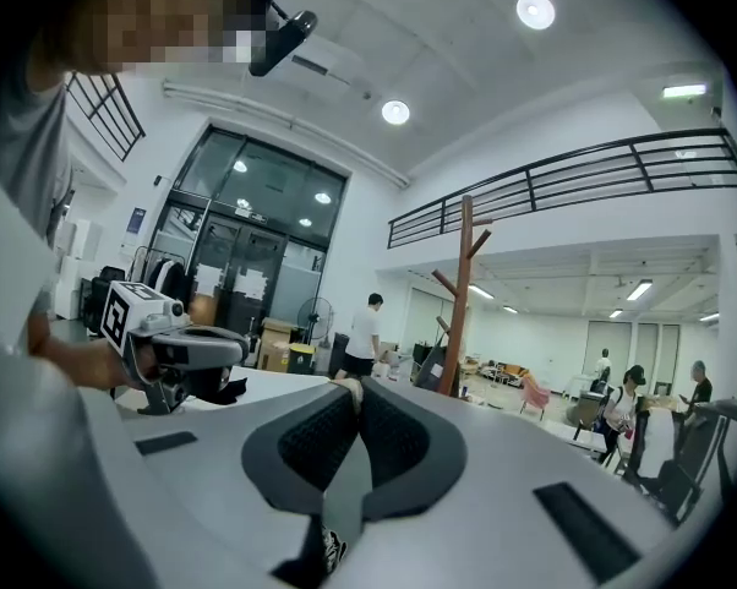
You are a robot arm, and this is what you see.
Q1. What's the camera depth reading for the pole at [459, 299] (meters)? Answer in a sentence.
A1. It's roughly 0.44 metres from the lens.

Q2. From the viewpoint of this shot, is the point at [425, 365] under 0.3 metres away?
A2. Nope.

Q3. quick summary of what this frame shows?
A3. A wide-angle view from a gripper inside a bright white indoor space with a railed upper level, a wooden coat-rack-like post, tall dark-framed glass doors and several people around.

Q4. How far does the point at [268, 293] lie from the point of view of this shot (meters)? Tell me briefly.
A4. Depth: 3.28 metres.

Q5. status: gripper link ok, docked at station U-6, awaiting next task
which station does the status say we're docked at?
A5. It's docked at station U-6.

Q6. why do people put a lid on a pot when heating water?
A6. The lid keeps heat and steam in, so the water boils faster.

